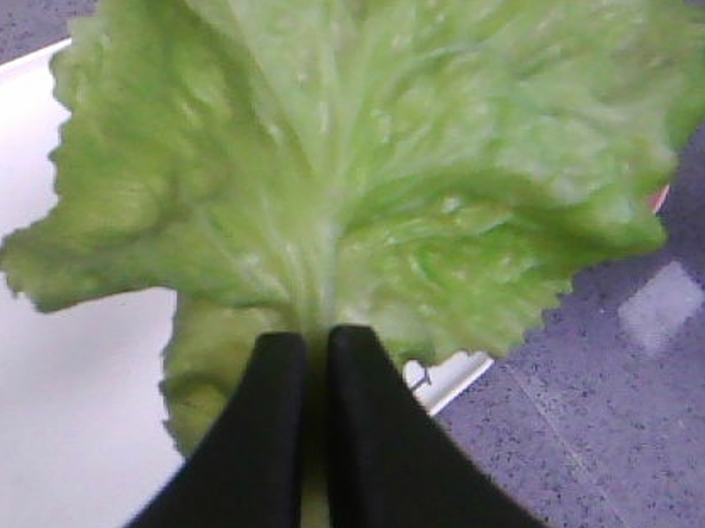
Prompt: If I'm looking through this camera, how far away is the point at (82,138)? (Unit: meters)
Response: 0.125 meters

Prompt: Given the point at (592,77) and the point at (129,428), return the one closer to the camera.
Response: The point at (592,77)

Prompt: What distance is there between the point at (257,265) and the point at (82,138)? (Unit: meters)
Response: 0.034 meters

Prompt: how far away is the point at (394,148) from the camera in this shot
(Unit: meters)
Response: 0.127 meters

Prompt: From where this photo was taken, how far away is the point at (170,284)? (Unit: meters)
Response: 0.122 meters

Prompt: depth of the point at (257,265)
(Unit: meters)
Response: 0.121 meters

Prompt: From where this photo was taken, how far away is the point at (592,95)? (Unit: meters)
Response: 0.139 meters

